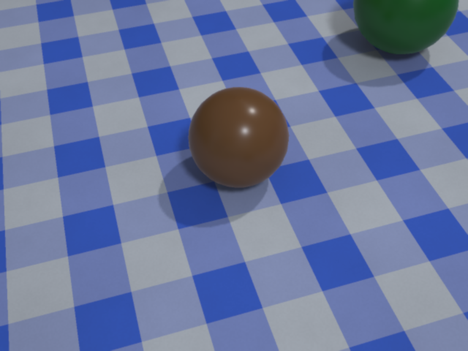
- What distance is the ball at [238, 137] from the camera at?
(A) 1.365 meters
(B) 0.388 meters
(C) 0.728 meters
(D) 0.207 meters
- (D)
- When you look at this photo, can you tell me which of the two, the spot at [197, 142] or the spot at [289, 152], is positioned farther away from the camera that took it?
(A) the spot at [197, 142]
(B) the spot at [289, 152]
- (B)
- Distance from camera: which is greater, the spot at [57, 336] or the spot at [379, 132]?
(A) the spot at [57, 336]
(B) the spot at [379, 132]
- (B)
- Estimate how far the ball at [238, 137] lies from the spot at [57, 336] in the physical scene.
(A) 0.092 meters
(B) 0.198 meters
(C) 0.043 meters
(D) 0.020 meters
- (A)
